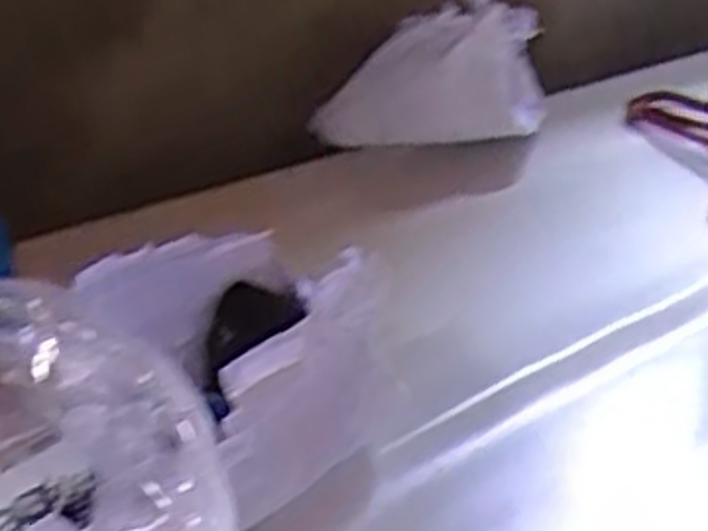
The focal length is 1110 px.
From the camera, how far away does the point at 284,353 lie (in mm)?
575

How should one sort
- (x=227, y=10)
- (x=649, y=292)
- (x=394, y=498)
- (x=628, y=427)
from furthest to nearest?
(x=227, y=10) > (x=649, y=292) > (x=628, y=427) > (x=394, y=498)

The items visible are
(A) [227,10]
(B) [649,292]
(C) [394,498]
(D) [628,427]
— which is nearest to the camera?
(C) [394,498]

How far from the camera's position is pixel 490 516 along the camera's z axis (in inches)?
26.05

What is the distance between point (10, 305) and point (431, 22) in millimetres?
577

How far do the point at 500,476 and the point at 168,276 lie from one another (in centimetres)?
23.8

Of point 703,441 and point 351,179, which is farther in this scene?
point 351,179

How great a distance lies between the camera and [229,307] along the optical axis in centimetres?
72.7

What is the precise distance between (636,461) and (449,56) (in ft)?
1.226

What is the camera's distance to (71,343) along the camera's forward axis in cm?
39.0

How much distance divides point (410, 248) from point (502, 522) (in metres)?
0.304

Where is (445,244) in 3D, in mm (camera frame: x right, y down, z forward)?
(76, -17, 916)

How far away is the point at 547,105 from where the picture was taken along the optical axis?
3.381 ft

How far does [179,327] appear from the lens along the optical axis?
2.349 feet

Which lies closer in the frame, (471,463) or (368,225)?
(471,463)

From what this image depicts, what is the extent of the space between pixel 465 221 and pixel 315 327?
377 millimetres

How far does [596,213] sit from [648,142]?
136 millimetres

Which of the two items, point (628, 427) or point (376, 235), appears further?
point (376, 235)

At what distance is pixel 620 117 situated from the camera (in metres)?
1.063

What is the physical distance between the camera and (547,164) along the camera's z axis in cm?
97.8

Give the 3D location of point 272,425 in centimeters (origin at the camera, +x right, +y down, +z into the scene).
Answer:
(-4.2, 8.4, 58.8)

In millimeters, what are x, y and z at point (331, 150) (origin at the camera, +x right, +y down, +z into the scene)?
(-19, -100, 975)

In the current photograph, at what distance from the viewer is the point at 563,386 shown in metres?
0.752
